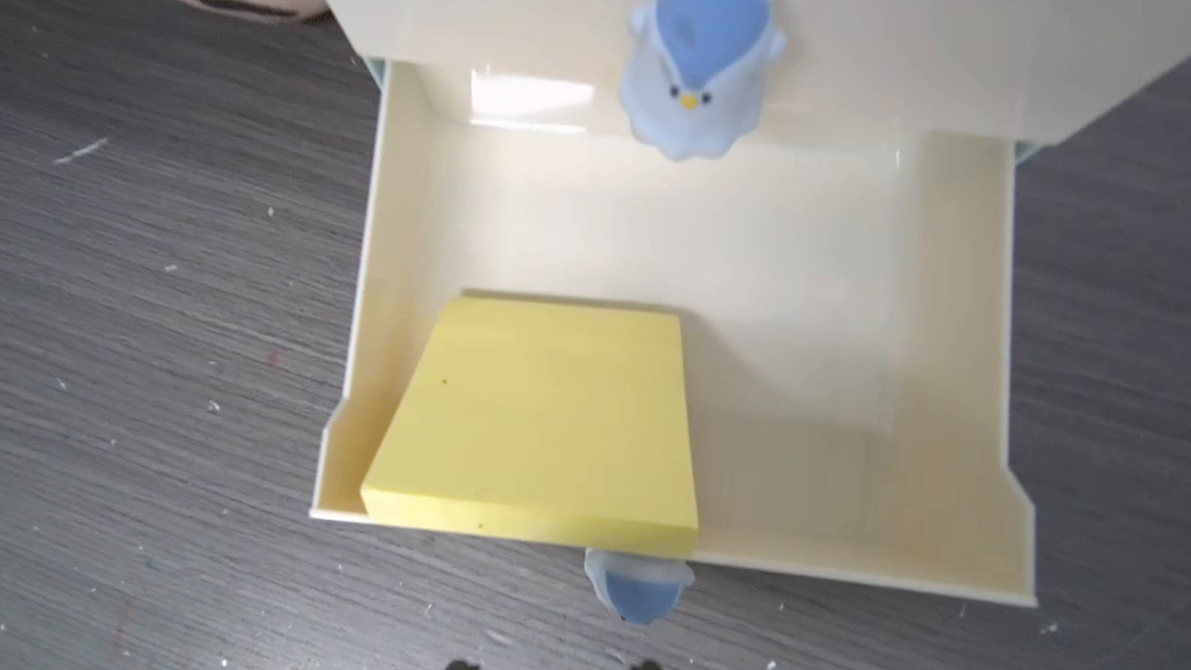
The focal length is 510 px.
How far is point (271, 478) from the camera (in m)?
0.18
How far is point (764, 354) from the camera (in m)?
0.17
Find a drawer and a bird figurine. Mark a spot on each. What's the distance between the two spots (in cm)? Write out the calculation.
Drawer: at (826, 262), depth ≈ 17.1 cm
Bird figurine: at (711, 43), depth ≈ 8.8 cm
Gap across the image ≈ 6.5 cm
Depth gap = 17.1 − 8.8 = 8.3 cm
Straight-line distance = √(gap across the image² + depth gap²) = √(6.5² + 8.3²) = 10.5 cm
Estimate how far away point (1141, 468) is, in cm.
15.9
